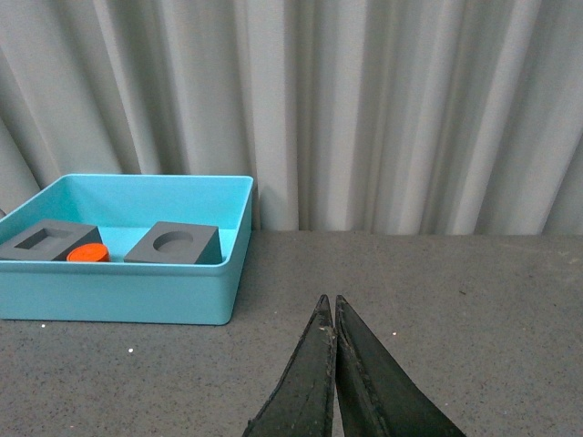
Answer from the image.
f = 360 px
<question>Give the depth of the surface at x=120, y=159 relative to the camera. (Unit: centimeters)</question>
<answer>About 61 centimeters</answer>
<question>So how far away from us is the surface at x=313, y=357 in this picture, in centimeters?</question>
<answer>About 7 centimeters</answer>
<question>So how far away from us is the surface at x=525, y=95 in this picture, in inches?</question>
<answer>About 21 inches</answer>
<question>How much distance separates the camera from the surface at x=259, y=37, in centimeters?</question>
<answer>About 49 centimeters</answer>
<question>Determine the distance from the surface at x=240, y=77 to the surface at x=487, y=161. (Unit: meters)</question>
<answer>About 0.41 meters</answer>
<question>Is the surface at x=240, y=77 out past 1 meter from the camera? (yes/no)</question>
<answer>No</answer>
